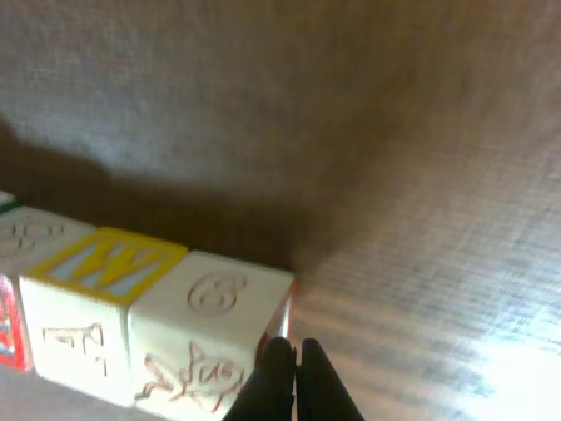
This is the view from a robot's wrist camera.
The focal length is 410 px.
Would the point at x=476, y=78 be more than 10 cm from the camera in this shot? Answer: Nope.
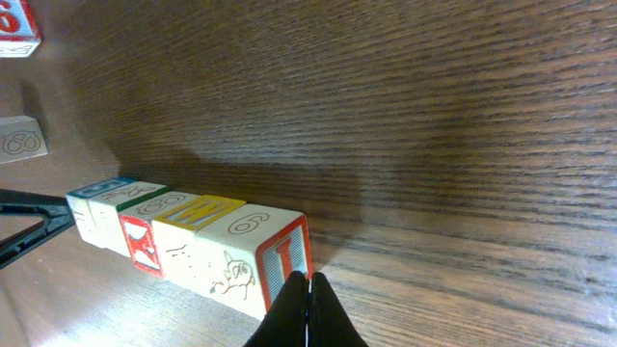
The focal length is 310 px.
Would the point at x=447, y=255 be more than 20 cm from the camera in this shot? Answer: Nope.
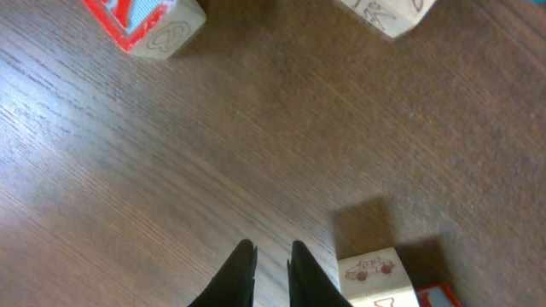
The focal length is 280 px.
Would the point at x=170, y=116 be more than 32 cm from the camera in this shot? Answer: Nope.
